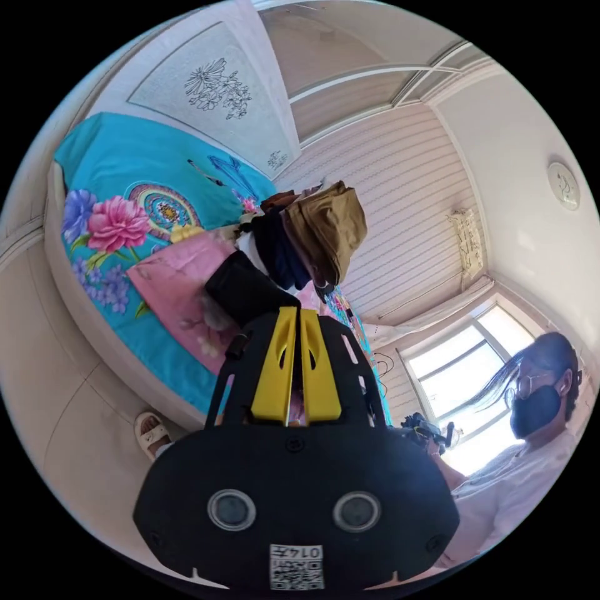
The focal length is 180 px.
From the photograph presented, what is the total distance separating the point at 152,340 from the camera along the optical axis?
22.4 centimetres

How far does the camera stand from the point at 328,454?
0.141 feet

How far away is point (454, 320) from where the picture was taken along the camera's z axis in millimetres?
2166

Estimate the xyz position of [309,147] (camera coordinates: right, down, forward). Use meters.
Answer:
(0.062, -1.783, 1.510)

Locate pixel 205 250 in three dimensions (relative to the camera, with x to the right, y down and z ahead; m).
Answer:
(-0.220, -0.123, 0.347)

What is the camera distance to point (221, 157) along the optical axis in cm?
71.4

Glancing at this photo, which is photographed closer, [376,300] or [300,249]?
[300,249]

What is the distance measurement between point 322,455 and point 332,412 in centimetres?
2.0

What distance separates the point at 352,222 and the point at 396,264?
203.4cm

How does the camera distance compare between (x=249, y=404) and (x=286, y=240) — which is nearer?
(x=249, y=404)

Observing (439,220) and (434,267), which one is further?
(434,267)

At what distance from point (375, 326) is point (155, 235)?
2.737 m

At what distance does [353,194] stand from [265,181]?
53.01 inches

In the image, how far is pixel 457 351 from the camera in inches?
76.71

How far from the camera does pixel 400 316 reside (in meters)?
2.741

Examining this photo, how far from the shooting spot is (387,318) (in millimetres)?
2784

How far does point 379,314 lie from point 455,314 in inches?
51.95

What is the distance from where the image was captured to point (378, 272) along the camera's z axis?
7.735 ft

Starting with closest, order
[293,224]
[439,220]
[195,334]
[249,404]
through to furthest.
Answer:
[249,404] < [195,334] < [293,224] < [439,220]

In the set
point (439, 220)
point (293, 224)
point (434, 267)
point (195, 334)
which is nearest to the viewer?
point (195, 334)

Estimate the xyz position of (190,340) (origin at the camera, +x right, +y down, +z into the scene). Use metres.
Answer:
(-0.188, 0.058, 0.256)

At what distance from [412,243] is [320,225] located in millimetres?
2225

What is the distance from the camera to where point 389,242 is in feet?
6.834
